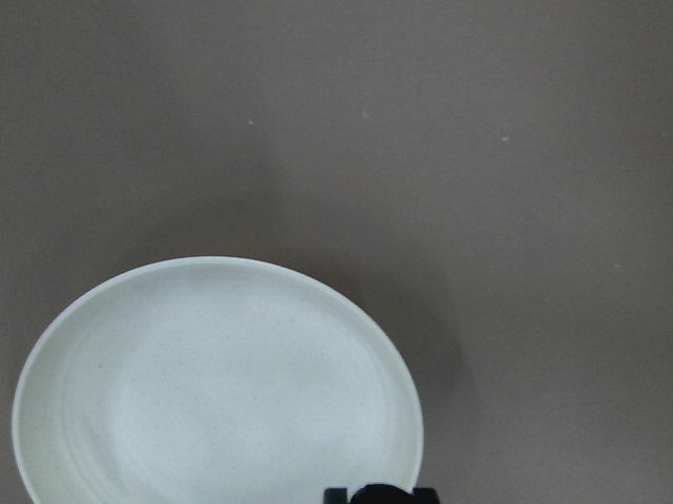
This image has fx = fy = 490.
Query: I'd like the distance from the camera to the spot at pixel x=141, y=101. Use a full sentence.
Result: The camera is separated from the spot at pixel x=141, y=101 by 22 centimeters.
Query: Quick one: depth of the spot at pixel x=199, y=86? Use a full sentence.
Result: The picture puts the spot at pixel x=199, y=86 at a depth of 22 centimeters.
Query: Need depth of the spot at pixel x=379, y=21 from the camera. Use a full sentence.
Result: The camera is separated from the spot at pixel x=379, y=21 by 21 centimeters.
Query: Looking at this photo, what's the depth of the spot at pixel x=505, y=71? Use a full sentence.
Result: The scene depth at the spot at pixel x=505, y=71 is 22 centimeters.
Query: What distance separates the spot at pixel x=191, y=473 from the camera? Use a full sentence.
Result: From the viewpoint of this photo, the spot at pixel x=191, y=473 is 26 centimeters away.
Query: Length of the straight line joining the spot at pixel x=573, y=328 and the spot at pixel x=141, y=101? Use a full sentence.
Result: A string stretched from the spot at pixel x=573, y=328 to the spot at pixel x=141, y=101 would measure 24 centimeters.
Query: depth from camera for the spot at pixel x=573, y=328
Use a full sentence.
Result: Judging by eye, the spot at pixel x=573, y=328 is 26 centimeters from the camera.
